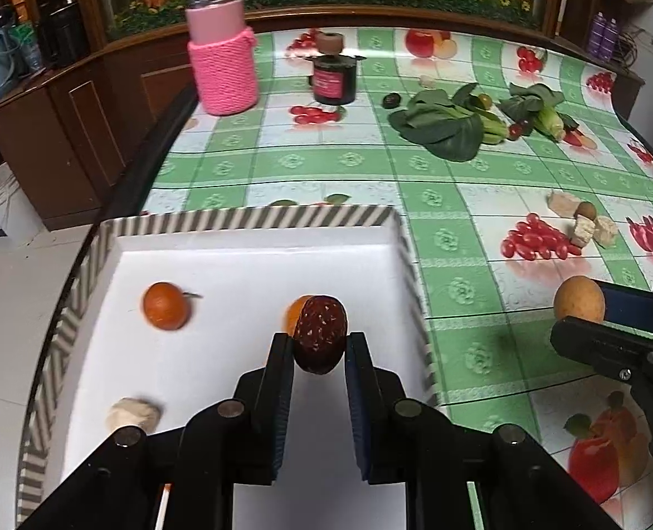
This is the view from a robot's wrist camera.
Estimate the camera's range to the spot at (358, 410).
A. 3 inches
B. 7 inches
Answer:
A. 3 inches
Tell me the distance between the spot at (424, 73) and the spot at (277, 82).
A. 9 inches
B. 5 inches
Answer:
A. 9 inches
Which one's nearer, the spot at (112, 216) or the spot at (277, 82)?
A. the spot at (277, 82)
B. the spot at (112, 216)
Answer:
B. the spot at (112, 216)
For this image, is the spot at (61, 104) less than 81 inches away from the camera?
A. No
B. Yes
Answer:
B. Yes
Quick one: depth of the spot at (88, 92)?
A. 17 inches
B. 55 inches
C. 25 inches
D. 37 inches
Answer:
D. 37 inches
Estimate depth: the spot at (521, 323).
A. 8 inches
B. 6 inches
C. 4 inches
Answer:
A. 8 inches
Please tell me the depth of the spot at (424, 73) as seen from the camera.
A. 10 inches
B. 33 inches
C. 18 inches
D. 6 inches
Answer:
C. 18 inches
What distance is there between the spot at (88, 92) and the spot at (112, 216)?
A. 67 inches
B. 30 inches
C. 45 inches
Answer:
C. 45 inches
